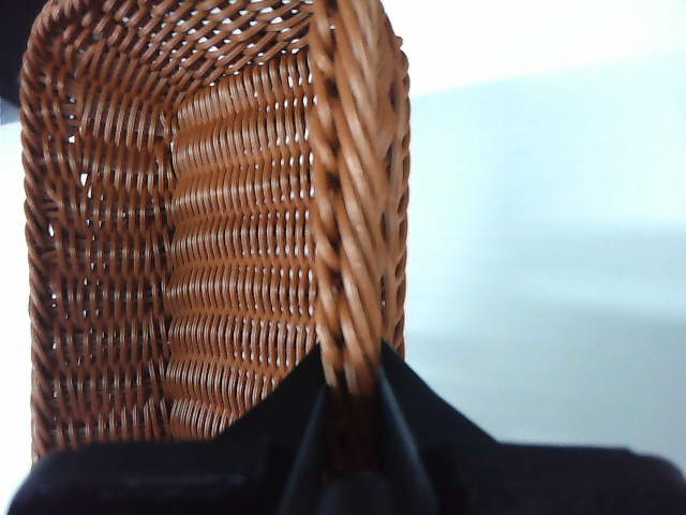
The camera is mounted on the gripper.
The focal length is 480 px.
**Question:** What's the z-distance of the brown wicker basket @ (214, 237) from the camera? In centimetres, please. Return JSON.
**Answer:** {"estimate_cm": 23.0}

**Question:** Less than 40 centimeters from the camera: is that where point (109, 32) is? Return JSON.
**Answer:** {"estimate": true}

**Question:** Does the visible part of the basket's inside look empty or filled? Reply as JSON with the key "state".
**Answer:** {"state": "empty"}

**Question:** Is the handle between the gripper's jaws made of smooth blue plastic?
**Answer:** No, it's brown and twisted like rope.

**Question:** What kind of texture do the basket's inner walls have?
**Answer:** They have a woven texture made of thin brown strands.

